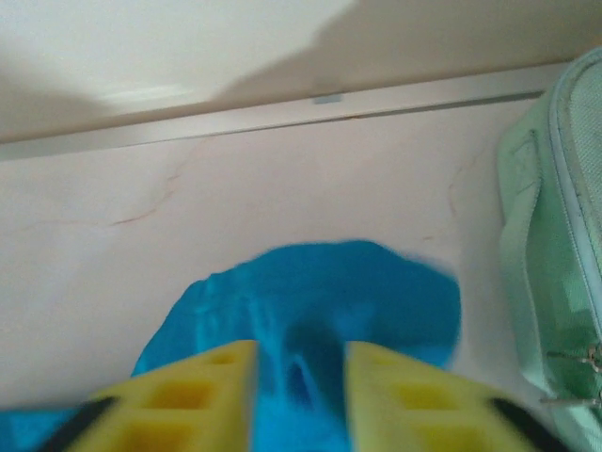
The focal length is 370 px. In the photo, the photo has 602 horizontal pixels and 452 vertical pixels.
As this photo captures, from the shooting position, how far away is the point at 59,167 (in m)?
0.316

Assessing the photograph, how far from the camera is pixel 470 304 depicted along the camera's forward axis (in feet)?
0.815

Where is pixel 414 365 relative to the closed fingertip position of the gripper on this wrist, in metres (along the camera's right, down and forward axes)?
(0.023, -0.004, -0.017)

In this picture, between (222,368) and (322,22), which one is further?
(322,22)

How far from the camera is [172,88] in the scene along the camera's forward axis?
0.289 m

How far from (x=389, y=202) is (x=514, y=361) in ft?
0.433

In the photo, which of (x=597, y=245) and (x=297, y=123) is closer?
(x=597, y=245)

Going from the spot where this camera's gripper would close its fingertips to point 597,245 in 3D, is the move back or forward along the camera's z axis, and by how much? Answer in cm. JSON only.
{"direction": "forward", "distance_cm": 7.0}

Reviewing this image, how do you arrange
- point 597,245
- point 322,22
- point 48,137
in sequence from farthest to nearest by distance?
point 48,137 > point 322,22 > point 597,245

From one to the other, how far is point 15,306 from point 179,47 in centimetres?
24.2

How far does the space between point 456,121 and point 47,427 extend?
37.3cm

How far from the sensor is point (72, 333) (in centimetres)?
28.4

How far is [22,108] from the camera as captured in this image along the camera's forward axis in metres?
0.304

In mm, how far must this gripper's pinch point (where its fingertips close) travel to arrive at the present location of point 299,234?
183

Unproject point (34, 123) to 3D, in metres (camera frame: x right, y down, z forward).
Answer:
(-0.235, -0.091, 0.325)

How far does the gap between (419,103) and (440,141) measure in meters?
0.036

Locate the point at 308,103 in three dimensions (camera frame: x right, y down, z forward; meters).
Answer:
(0.008, -0.100, 0.299)

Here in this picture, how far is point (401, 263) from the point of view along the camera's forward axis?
0.843ft

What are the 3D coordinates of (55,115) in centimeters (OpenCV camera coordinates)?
(-21.0, -9.5, 31.6)

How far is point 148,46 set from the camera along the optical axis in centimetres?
24.5

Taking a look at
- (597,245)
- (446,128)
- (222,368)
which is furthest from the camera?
(446,128)

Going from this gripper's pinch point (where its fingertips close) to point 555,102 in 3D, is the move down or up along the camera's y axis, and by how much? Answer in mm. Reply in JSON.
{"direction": "up", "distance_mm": 95}

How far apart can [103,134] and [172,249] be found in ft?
0.410

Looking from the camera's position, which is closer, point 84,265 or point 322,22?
point 322,22

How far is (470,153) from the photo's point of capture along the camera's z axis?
0.270 m

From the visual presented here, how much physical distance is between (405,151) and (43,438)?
1.100 feet

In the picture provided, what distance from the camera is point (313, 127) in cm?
29.1
